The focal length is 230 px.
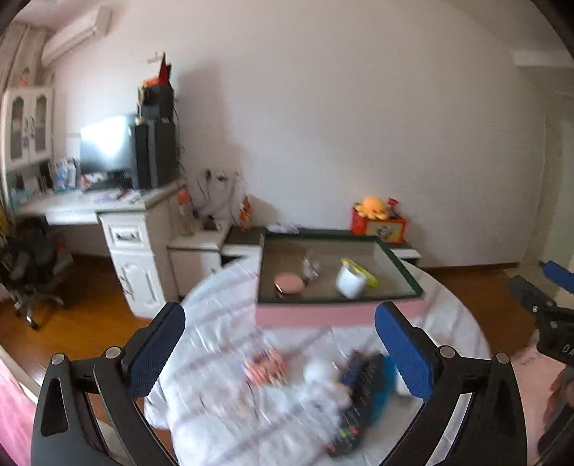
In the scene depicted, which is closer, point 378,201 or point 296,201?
point 378,201

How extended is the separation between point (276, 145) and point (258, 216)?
46.9 centimetres

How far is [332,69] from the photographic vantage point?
3.746ft

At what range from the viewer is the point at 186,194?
1116mm

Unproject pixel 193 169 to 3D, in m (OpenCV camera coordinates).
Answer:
(-0.588, -0.405, 1.330)

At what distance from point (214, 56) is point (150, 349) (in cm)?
156.5

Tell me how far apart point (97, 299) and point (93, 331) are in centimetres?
32.2

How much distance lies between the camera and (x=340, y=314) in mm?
323

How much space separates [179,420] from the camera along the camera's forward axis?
172 mm

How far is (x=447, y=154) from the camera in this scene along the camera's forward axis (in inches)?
53.94

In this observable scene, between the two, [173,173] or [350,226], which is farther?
[350,226]

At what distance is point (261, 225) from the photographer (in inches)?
59.11

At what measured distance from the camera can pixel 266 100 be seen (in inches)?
47.41

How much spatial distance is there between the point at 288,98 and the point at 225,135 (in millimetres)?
439

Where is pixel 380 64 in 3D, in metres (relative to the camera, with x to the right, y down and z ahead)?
(0.628, -1.111, 1.125)

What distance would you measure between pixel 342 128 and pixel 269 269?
1166 mm

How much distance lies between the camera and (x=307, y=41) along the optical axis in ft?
3.48

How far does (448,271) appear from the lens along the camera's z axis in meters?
1.77

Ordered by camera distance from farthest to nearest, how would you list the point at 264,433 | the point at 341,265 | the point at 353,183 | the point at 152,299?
1. the point at 353,183
2. the point at 152,299
3. the point at 341,265
4. the point at 264,433

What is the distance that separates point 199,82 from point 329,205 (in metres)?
1.16

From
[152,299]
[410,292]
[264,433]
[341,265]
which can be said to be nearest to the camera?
[264,433]

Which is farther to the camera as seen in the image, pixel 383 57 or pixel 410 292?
pixel 383 57

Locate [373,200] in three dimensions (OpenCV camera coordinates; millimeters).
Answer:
(522, -199, 1304)
